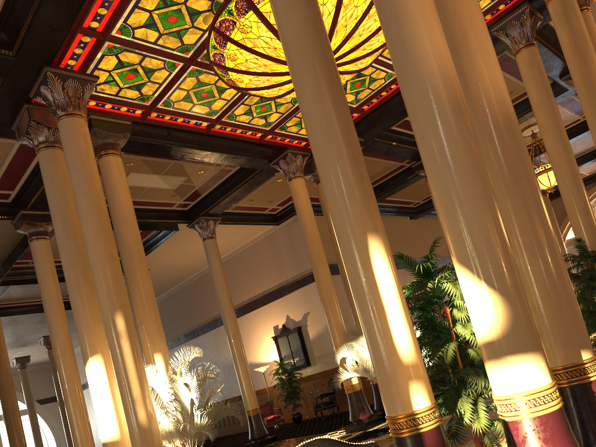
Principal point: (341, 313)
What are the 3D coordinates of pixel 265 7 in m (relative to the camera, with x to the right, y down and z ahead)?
(-0.96, -3.83, 6.34)

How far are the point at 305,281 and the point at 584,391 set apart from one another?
12619 millimetres

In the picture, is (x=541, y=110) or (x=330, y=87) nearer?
(x=330, y=87)

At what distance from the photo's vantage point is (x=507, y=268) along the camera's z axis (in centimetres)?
289

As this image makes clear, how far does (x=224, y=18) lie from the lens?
6519 mm

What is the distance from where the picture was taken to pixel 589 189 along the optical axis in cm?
2248

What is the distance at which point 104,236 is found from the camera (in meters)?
6.29

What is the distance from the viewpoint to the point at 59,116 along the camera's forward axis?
21.1ft

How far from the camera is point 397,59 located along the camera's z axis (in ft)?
10.2

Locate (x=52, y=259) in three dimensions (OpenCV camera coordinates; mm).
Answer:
(-5631, -1057, 9945)

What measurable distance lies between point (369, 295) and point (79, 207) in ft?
15.2

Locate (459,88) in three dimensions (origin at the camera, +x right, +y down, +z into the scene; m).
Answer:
(0.71, -1.35, 3.04)

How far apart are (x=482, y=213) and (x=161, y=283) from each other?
1834 cm

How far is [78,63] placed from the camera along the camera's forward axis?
6.75m

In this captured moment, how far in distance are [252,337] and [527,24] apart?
12.6 m

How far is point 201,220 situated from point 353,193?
9.88 metres

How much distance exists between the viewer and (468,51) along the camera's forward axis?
3.67 metres

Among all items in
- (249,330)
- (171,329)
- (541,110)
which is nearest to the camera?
(541,110)

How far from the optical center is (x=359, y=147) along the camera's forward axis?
364 cm

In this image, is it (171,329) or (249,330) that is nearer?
(249,330)

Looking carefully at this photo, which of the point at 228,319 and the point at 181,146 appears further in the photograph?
the point at 228,319

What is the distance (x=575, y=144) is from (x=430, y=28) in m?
16.1

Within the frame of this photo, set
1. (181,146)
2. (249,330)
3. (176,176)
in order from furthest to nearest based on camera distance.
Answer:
(249,330)
(176,176)
(181,146)
